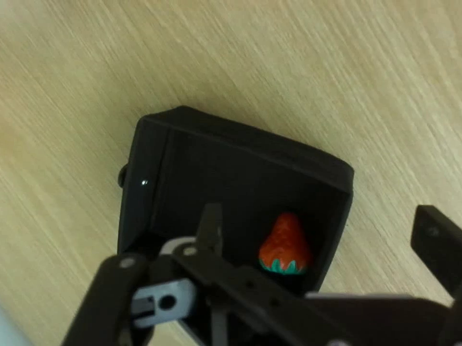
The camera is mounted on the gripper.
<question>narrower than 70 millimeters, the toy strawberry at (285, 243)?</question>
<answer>Yes.</answer>
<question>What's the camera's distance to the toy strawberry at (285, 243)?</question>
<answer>Looks like 30.2 centimeters.</answer>
